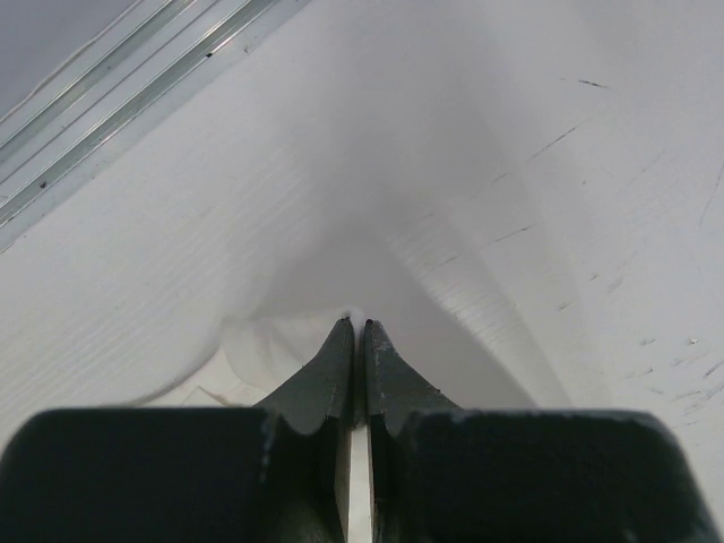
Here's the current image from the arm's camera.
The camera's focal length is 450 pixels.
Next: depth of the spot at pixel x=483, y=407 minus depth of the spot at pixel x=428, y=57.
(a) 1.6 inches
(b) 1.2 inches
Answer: a
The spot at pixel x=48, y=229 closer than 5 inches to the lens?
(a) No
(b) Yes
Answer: a
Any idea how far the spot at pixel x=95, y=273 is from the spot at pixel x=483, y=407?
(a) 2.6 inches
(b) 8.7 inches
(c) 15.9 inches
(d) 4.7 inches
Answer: b
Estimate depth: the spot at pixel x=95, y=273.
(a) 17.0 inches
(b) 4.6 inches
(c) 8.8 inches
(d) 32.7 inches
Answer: c
